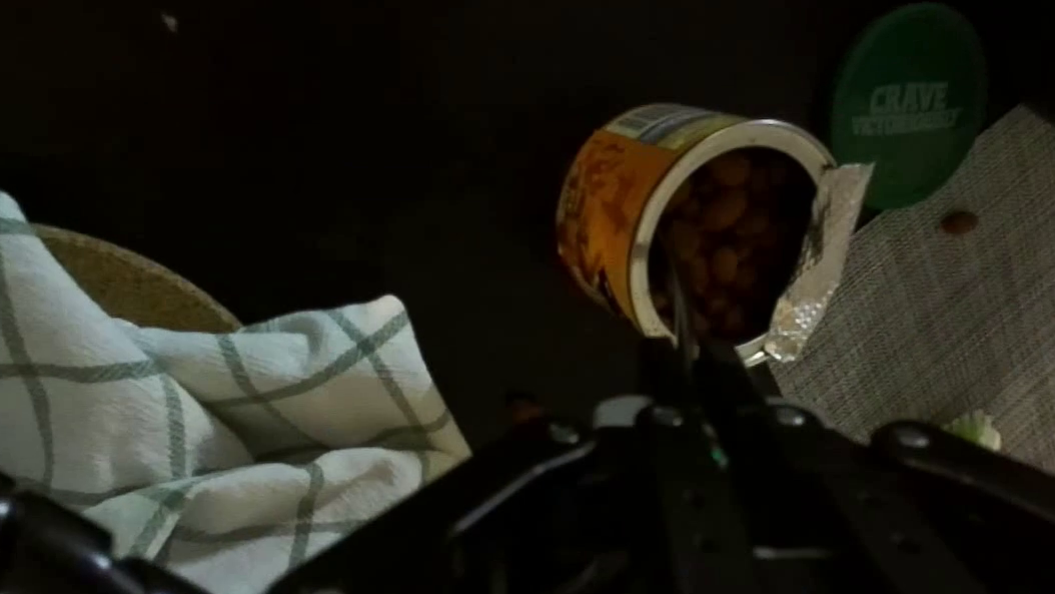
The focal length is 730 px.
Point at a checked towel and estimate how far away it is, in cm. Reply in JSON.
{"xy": [226, 443], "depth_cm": 22.8}
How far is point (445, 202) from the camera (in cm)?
26.1
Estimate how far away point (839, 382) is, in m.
0.366
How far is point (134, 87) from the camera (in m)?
0.215
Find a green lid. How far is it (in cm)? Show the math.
Position in the image: (907, 115)
Opposite edges: (907, 6), (907, 204)
Apparent size = 204 - 6 = 198 px
Actual size ~ 8.5 cm
Distance = focal length * actual size / apparent size = 730 * 8.5 / 198 = 31.3 cm
